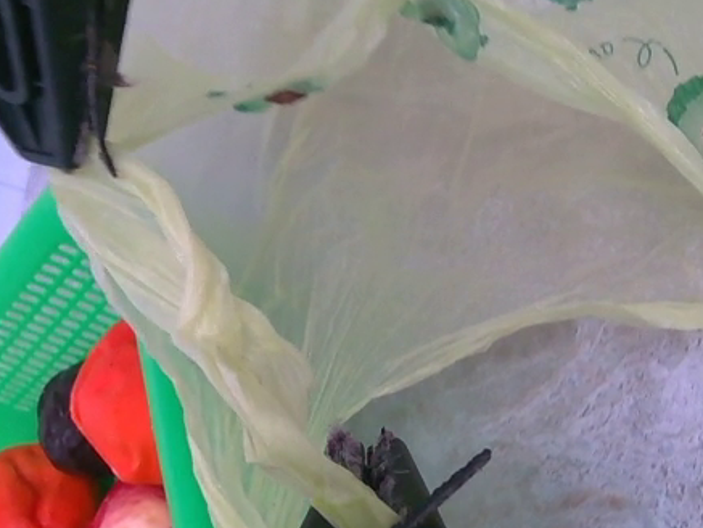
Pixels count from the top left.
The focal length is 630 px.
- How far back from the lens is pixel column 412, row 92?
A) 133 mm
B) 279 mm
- B
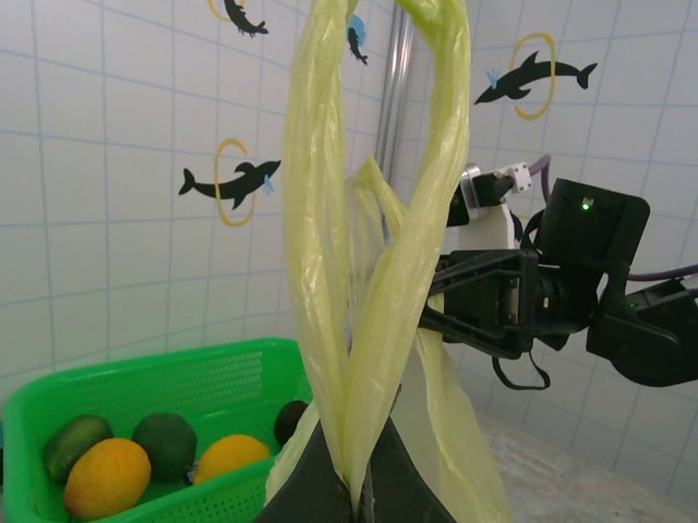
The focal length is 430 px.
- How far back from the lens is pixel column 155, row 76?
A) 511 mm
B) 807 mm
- A
